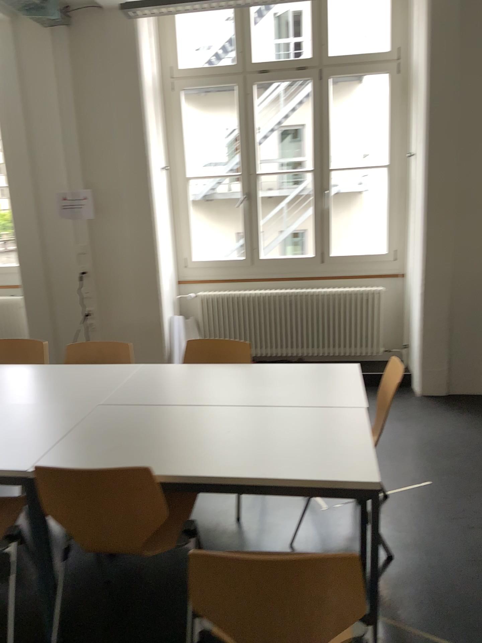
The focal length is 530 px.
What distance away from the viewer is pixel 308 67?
439 centimetres

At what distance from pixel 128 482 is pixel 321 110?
12.1 ft

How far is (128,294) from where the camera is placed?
445cm

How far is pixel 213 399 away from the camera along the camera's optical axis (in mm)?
2443

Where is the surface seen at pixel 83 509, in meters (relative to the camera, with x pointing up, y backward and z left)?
(-0.67, -1.83, 0.54)

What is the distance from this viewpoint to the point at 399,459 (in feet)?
10.6

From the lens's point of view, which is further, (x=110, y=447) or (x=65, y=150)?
(x=65, y=150)

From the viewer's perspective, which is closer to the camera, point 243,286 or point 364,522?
point 364,522

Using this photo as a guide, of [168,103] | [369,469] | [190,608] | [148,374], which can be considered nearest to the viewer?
[190,608]

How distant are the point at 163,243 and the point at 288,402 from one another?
249 cm

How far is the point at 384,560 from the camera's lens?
2.29 m

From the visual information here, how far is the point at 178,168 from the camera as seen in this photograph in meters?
4.71

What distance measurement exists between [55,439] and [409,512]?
179 centimetres

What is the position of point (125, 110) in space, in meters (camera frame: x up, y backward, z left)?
(1.58, -4.13, 0.88)

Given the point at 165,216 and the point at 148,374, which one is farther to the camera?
the point at 165,216

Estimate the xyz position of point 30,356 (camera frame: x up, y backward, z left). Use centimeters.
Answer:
(-26, -325, 128)

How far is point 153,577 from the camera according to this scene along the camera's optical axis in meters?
2.34

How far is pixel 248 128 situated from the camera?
455 cm

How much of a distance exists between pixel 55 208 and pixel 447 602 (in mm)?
3826

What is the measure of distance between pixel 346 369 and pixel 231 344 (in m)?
0.75

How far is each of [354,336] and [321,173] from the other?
4.72 ft

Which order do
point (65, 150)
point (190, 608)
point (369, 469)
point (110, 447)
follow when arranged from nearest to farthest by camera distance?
1. point (190, 608)
2. point (369, 469)
3. point (110, 447)
4. point (65, 150)

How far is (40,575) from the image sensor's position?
7.55ft
